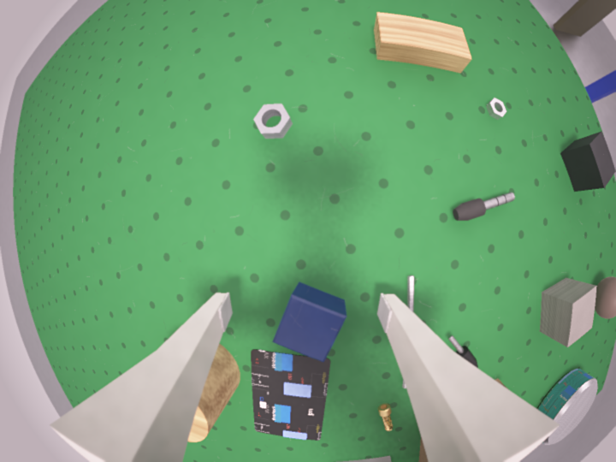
Would the block located at column 310, row 322 be farther from the viewpoint than the card located at column 288, row 393?
A: No
B: Yes
A
Would the bolt located at column 385, row 413 be farther from the viewpoint than the point at column 151, row 310?
A: Yes
B: No
B
From the viewpoint of this shot, is the nut located at column 269, row 114 under 7 cm away?
A: Yes
B: No
B
Checking: how far is the plug located at column 463, row 352 from my camera right now?
A: 13 cm
B: 8 cm
C: 3 cm
D: 5 cm
A
